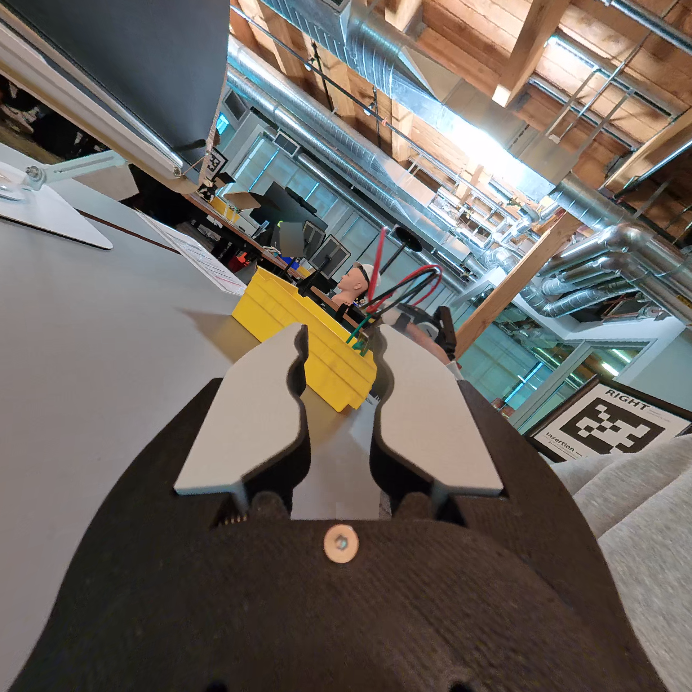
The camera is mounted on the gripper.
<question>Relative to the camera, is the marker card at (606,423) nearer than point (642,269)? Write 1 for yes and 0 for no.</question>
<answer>1</answer>
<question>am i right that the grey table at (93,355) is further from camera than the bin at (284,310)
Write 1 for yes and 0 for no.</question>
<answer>0</answer>
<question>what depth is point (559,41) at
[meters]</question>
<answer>2.17 m</answer>
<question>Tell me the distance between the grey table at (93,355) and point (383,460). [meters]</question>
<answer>0.25 m</answer>
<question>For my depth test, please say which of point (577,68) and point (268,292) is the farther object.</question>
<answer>Point (577,68)</answer>
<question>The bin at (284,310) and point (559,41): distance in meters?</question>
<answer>3.26 m</answer>
